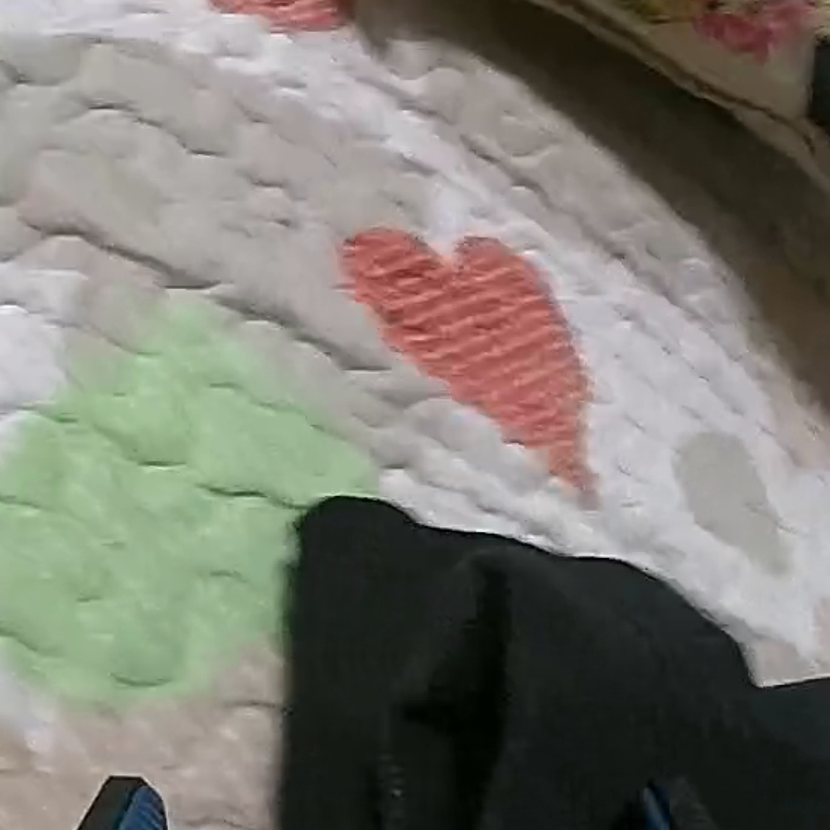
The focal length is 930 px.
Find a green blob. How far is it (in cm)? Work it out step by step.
Position in the image: (148, 526)
Opposite edges: (28, 416), (273, 639)
Size in pixels = sqrt((273 - 28)^2 + (639 - 416)^2) = 331 px
True size ≈ 6.1 cm
Distance from the camera = focal length * true size / size in pixels = 930 * 6.1 / 331 = 17.1 cm
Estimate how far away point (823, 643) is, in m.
0.337
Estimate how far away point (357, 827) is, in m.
0.151
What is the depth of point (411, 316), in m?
0.234
